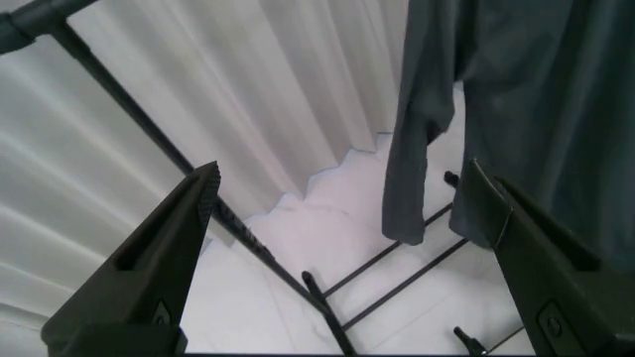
Q1. How far from the camera would you say pixel <341, 296> is? Use m.
A1. 1.18

Q2. Estimate how far from the lens pixel <158, 191> is. Use m.
A2. 1.21

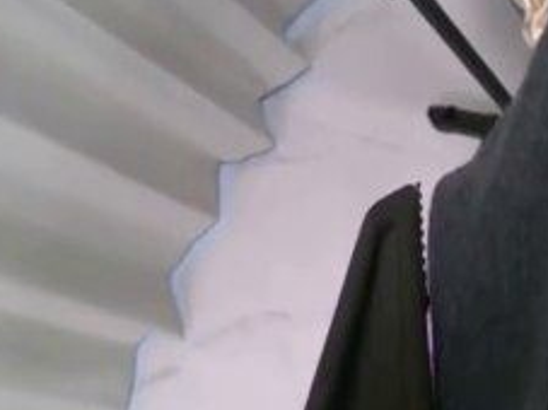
Q3. How far from the camera would you say pixel <274, 389> is? Use m.
A3. 1.38

Q4. Estimate how far from the lens pixel <216, 350> is. Use m.
A4. 1.50

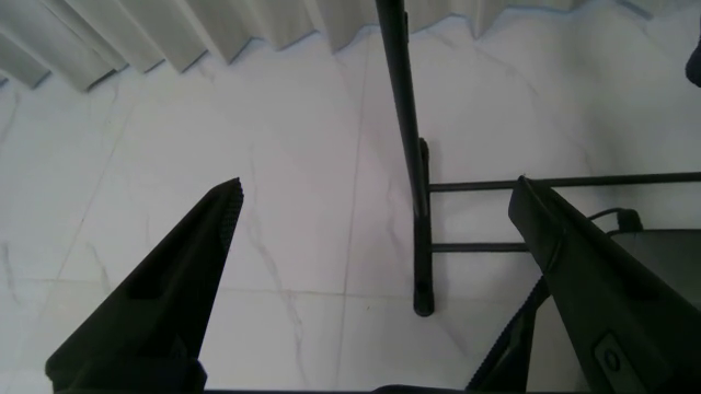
Q5. How far from the camera would you say pixel <295, 244> is? Use m.
A5. 0.83

Q6. Estimate how far from the lens pixel <323, 256> is. Use m.
A6. 0.81

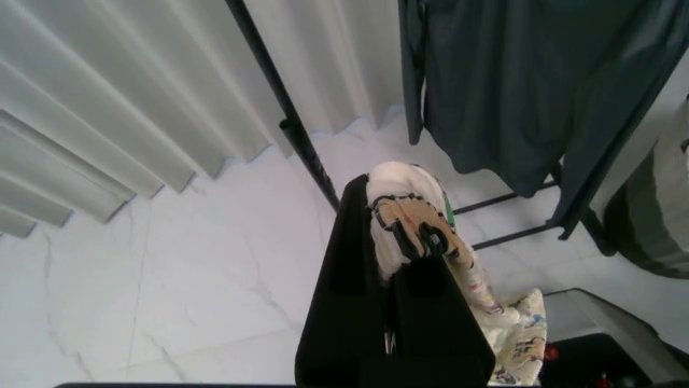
Q7. How far from the camera would you say pixel <677, 313> is? Use m.
A7. 0.94

Q8. Estimate how far from the lens pixel <208, 75> is. Use m.
A8. 1.21

